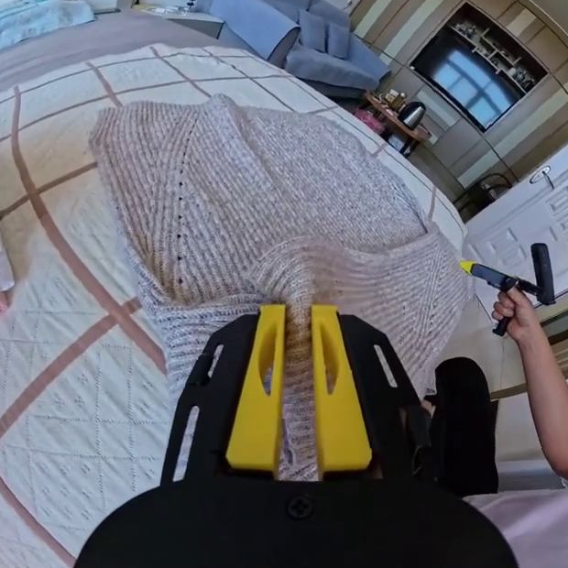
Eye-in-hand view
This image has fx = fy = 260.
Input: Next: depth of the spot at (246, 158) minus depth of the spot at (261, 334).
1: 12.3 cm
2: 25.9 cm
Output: 2
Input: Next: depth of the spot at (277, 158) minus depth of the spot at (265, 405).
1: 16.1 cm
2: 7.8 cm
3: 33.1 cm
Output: 3
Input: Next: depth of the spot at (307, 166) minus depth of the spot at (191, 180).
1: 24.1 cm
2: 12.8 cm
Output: 2
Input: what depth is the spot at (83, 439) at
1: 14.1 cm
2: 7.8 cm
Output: 1
